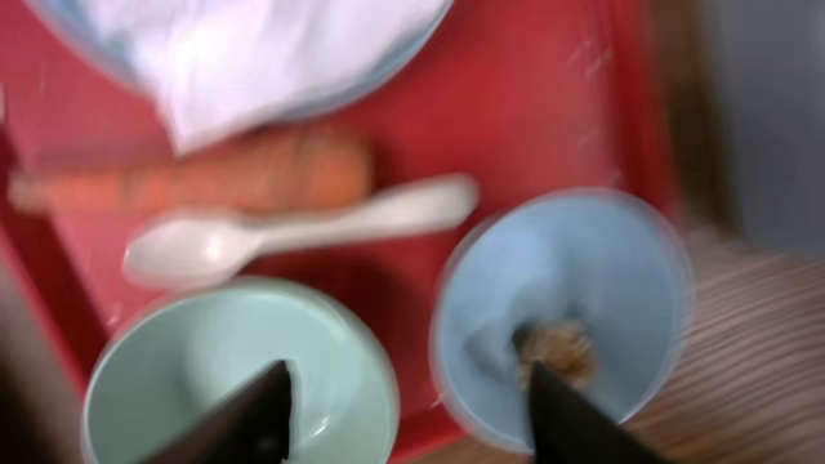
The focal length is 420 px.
For the fingertips to be even with the white spoon at <297, 232>, the arm must advance 9.8 cm.
The white spoon at <297, 232> lies to the gripper's left.
The side of the gripper that the carrot at <219, 182> is on is the left.
According to the wrist camera, the carrot at <219, 182> sits relative to the claw's center line at 1.8 cm up.
